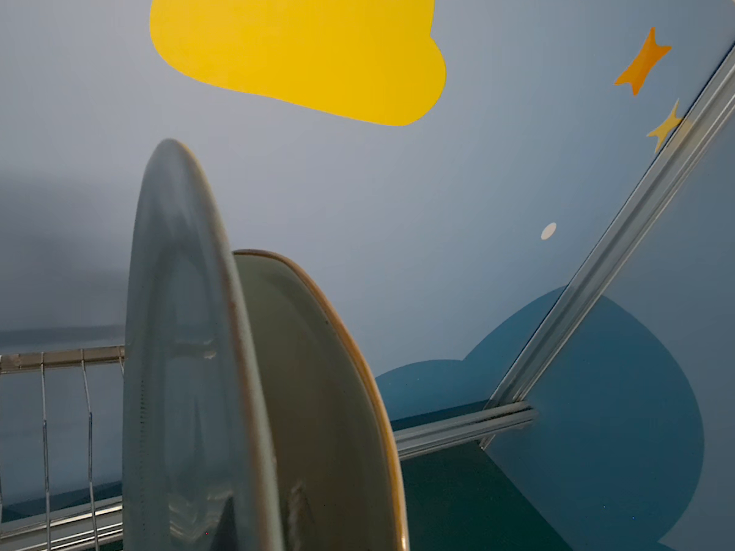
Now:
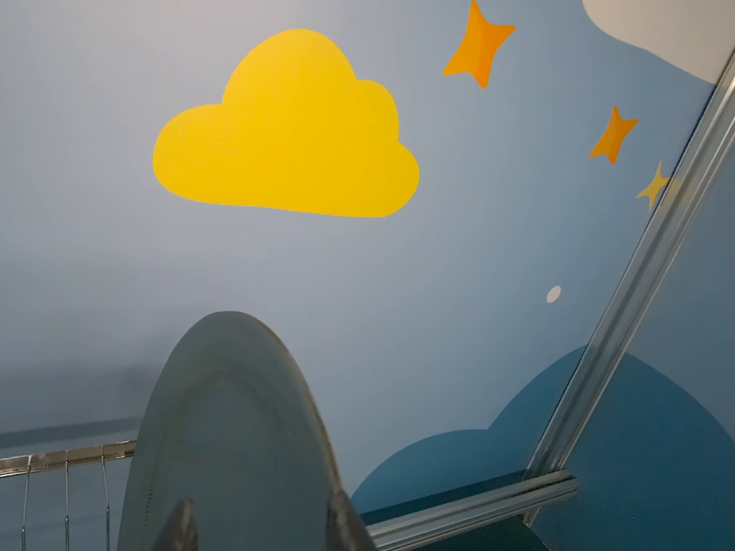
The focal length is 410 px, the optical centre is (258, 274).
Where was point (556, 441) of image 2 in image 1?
[521, 374]
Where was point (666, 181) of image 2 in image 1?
[678, 121]
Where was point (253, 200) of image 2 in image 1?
[262, 86]
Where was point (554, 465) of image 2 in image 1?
[515, 397]
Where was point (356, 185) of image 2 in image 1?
[376, 84]
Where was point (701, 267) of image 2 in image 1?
[691, 214]
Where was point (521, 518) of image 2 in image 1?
[478, 443]
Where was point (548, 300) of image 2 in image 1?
[542, 237]
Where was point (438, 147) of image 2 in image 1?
[469, 49]
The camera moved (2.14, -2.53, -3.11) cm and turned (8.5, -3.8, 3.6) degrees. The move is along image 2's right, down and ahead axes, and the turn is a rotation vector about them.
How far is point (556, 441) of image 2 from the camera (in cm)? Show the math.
In image 1: (521, 374)
Lens distortion: small, but non-square pixels can throw off triangulation
Depth ≈ 71.8 cm
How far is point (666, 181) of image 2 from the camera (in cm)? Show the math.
In image 1: (678, 121)
Lens distortion: small, but non-square pixels can throw off triangulation
Depth ≈ 56.5 cm
